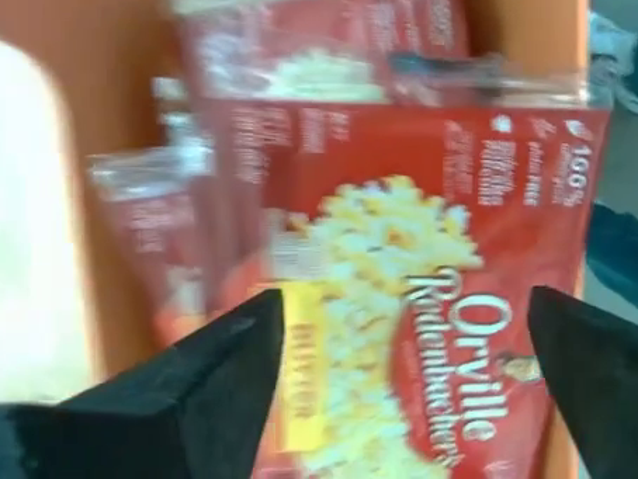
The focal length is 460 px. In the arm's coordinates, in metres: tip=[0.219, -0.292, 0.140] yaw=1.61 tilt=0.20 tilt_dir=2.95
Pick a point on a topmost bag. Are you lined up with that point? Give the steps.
Topmost bag: at (406, 240)
Spot straight below the gripper: (398, 279)
Error right in the picture: about 0.002 m
Error up in the picture: about 0.012 m
Picture right, in the arm's axes = (cos(yaw), sin(yaw)) = (cos(1.61), sin(1.61)) = (-0.039, 0.999)
Picture up, in the arm's axes = (-sin(yaw), cos(yaw)) = (-0.999, -0.039)
Move = error right * picture right + error up * picture up = 0.002 * (-0.039, 0.999) + 0.012 * (-0.999, -0.039) = (-0.012, 0.002) m
New position = tip + move = (0.219, -0.292) + (-0.012, 0.002) = (0.207, -0.290) m
Length of the move = sqrt((-0.012)^2 + 0.002^2) = 0.012 m
Lined up (within 0.02 m)? 0.012 < 0.02, so yes
